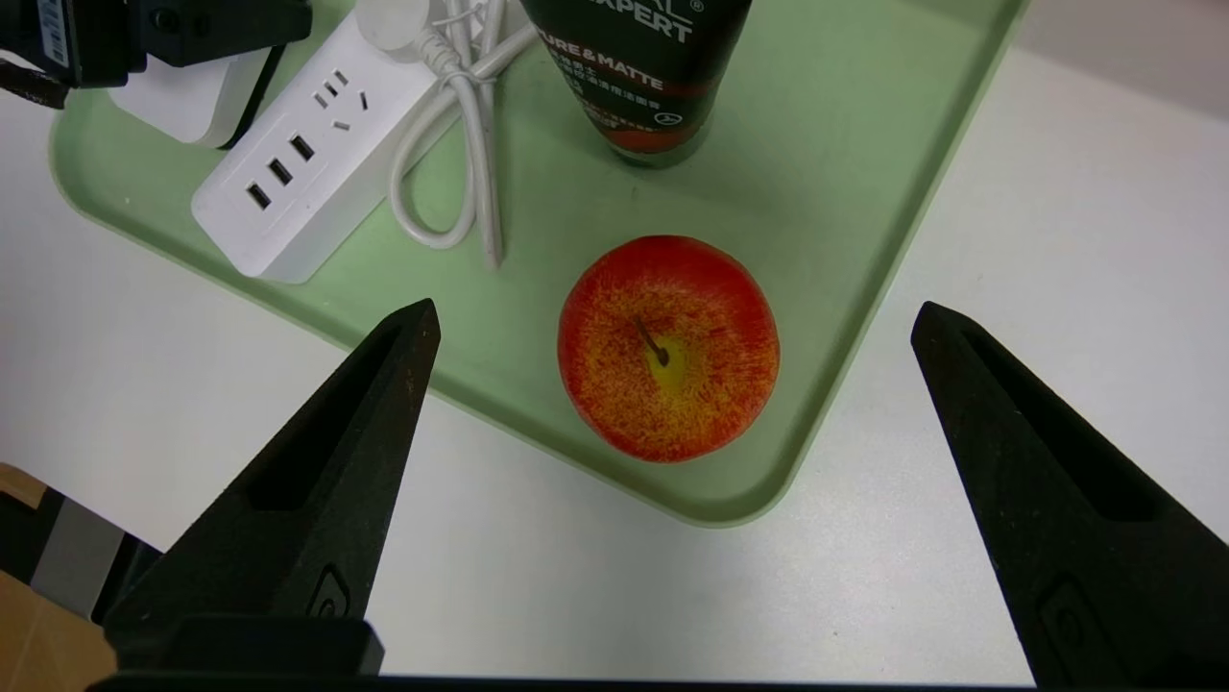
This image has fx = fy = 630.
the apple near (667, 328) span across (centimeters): 7
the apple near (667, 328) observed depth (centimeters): 20
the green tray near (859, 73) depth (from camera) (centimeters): 25
